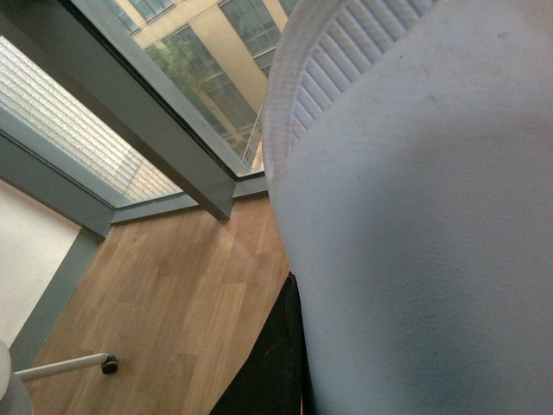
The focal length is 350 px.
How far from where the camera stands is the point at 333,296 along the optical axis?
0.247 feet

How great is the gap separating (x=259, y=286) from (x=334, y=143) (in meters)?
0.947

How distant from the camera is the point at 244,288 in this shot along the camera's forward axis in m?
1.023

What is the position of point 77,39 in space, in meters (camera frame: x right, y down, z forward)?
(-0.503, -0.438, 0.865)

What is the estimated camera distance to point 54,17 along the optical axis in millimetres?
812

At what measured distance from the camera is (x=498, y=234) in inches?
2.99

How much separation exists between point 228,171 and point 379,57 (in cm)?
122.4

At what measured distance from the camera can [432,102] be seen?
7.3 cm

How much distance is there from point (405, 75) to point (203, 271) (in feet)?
3.768

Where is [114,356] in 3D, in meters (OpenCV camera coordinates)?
(-0.543, 0.484, 1.149)

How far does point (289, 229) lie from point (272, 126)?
1.23 inches

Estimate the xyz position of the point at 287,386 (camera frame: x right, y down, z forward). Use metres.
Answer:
(0.002, 0.032, 0.063)

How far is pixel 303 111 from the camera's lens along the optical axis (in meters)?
0.094

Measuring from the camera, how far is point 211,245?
1.232 meters

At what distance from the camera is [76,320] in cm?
143.5

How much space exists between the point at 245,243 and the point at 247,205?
169mm

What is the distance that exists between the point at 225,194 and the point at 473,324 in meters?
1.223

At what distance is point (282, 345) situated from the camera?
0.225 ft

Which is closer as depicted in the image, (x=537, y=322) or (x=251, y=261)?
(x=537, y=322)

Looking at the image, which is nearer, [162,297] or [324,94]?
[324,94]

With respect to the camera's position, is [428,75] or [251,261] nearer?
[428,75]
